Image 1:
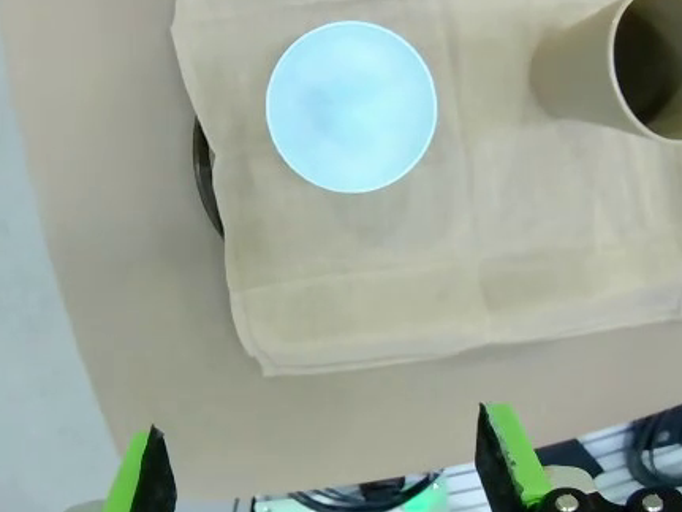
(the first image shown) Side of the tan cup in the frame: right.
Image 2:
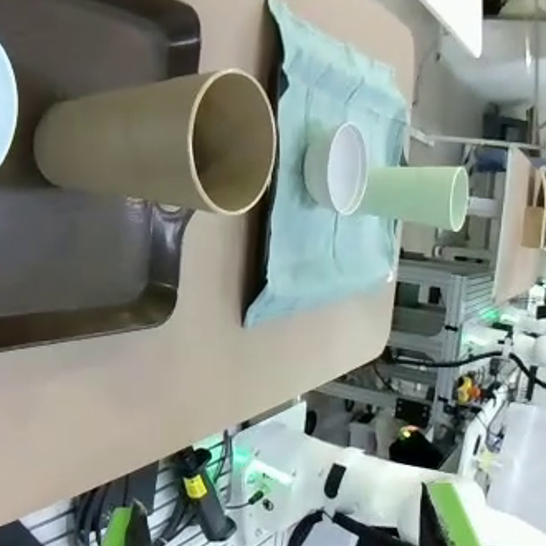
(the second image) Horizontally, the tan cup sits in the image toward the left.
